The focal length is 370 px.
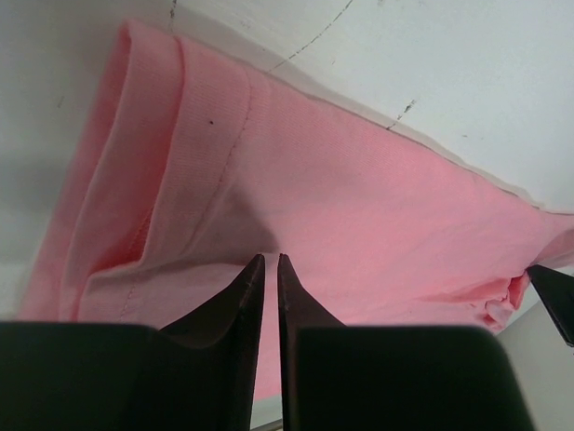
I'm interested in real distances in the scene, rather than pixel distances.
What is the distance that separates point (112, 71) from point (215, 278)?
0.089 meters

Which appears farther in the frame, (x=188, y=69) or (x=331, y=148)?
(x=331, y=148)

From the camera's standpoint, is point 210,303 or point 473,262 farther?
point 473,262

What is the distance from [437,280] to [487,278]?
0.102 m

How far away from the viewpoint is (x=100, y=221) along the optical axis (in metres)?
0.103

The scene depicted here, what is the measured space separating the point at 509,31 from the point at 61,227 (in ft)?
0.553

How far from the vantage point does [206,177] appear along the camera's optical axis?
109mm

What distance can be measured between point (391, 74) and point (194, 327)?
10.1 cm

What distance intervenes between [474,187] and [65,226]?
19.8cm

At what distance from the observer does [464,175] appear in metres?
0.192

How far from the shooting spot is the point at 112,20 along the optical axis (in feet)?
0.247

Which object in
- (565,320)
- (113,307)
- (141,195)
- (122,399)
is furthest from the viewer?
(565,320)

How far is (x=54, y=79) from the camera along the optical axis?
77 millimetres

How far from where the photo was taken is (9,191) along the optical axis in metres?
0.088

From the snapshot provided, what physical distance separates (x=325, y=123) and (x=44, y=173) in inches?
3.20

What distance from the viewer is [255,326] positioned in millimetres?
109

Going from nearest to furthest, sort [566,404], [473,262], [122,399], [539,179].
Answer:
1. [122,399]
2. [539,179]
3. [473,262]
4. [566,404]

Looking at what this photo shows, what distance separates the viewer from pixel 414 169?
16.3cm

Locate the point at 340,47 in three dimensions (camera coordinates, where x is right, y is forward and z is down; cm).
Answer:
(1.6, 10.7, -4.9)

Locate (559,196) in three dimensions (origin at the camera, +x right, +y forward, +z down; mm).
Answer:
(235, 313, -16)

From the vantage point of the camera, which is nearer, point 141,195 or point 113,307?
point 141,195

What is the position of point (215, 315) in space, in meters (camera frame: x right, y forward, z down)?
(-0.017, 0.086, 0.023)

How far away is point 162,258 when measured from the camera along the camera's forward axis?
122 mm
